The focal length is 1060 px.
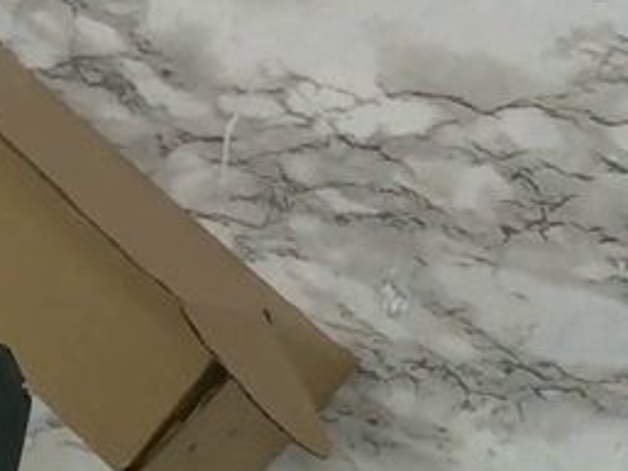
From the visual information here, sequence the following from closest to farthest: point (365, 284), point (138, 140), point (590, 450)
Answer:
point (590, 450)
point (365, 284)
point (138, 140)

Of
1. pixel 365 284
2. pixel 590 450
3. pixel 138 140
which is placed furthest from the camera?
pixel 138 140

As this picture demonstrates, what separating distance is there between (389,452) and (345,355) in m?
0.03

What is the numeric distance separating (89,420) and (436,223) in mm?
137

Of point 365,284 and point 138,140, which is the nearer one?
point 365,284

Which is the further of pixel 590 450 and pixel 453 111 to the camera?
pixel 453 111

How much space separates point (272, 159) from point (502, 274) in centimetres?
8.7

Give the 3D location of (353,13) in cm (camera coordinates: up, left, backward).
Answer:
(7.7, -1.4, -37.0)

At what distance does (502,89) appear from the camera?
1.149ft

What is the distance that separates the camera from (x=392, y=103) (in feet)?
1.17

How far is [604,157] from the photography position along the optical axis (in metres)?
0.34

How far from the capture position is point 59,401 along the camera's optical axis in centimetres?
25.8

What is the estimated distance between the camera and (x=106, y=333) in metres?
0.26

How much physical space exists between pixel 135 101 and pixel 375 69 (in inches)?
3.40

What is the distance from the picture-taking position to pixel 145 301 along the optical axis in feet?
0.85

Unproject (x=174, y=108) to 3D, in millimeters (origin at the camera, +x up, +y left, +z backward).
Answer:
(45, 49, -376)

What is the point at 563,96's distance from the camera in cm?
34.5

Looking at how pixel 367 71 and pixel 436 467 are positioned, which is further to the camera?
pixel 367 71

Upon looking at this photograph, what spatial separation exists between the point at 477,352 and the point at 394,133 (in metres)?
0.08

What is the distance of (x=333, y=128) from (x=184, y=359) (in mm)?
132

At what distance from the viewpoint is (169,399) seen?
251mm

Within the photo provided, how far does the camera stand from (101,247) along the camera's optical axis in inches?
10.39

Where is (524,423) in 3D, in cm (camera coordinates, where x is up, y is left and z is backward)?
(-5.7, -6.4, -32.1)
